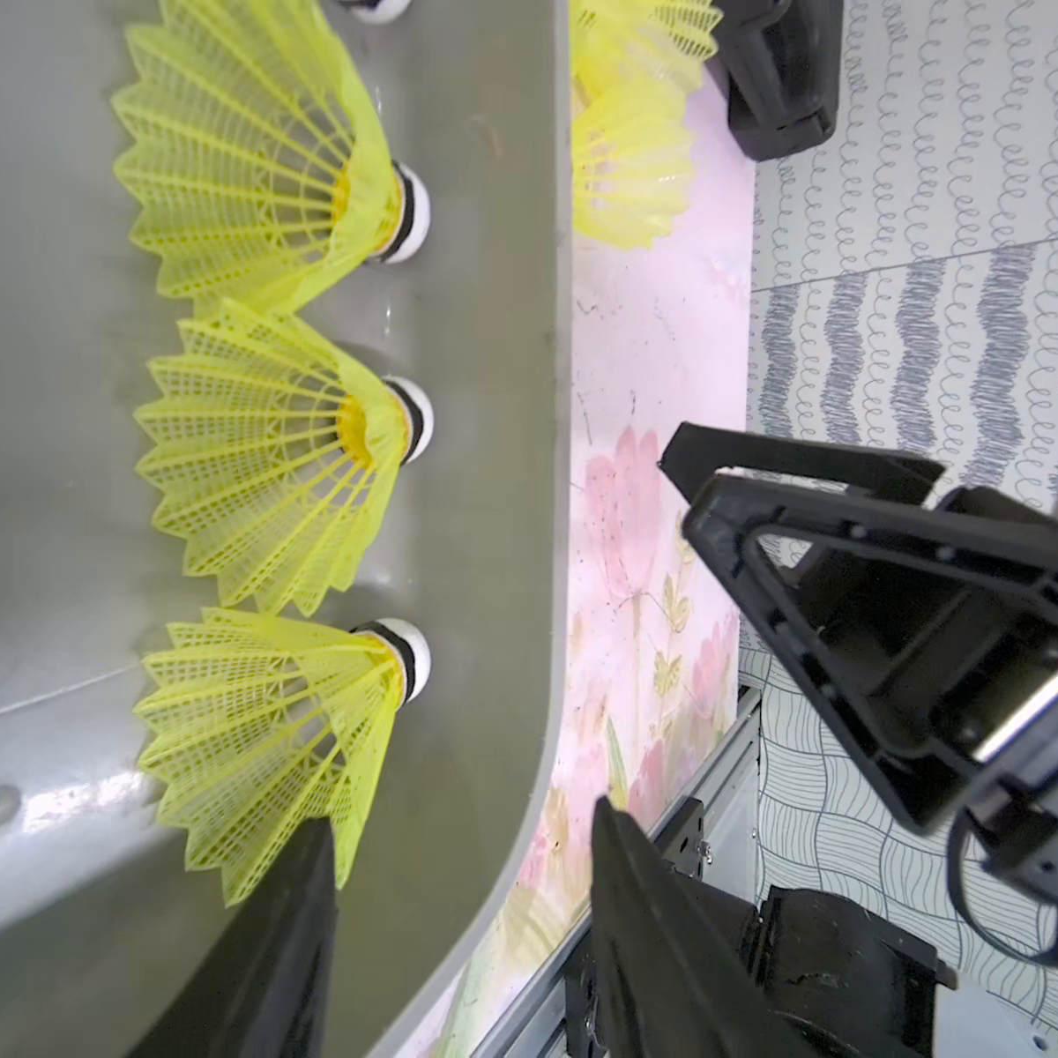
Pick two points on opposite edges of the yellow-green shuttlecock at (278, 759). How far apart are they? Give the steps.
True span ≈ 5.9 cm
Endpoints: (144, 752), (381, 766)
Span in the image = √((381 − 144)² + (766 − 752)²) = 237 px
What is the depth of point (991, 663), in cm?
12.6
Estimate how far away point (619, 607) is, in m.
0.355
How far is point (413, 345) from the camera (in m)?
0.192
